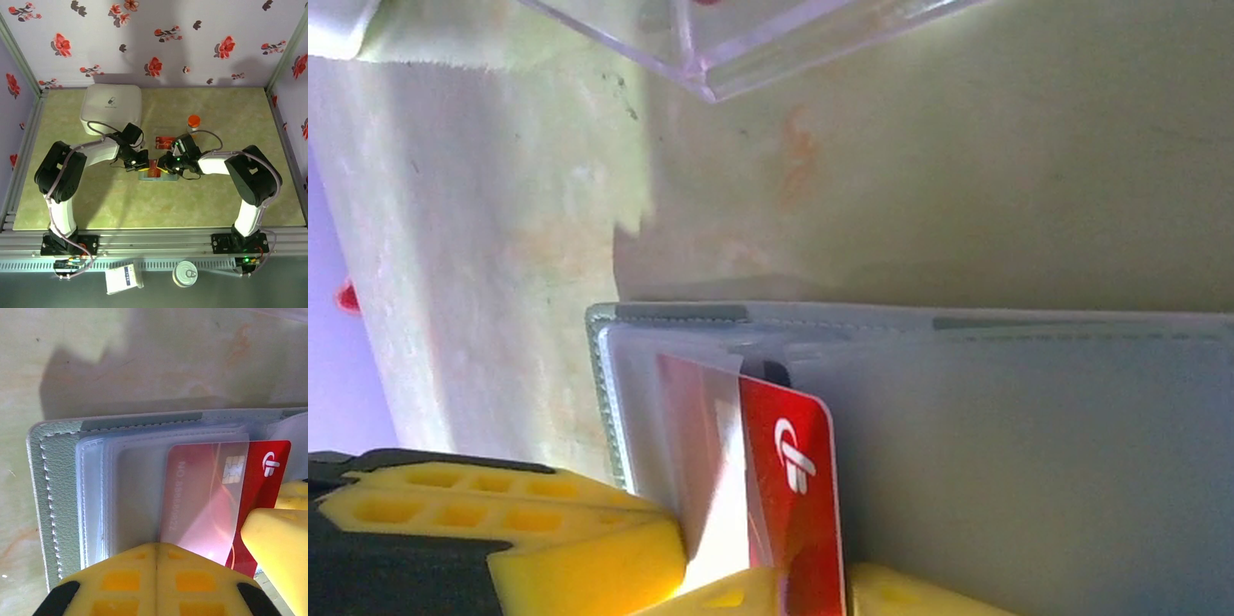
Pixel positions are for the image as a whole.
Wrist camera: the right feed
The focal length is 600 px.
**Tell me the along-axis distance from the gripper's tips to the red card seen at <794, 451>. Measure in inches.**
0.3 in

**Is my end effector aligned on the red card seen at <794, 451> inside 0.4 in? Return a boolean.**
false

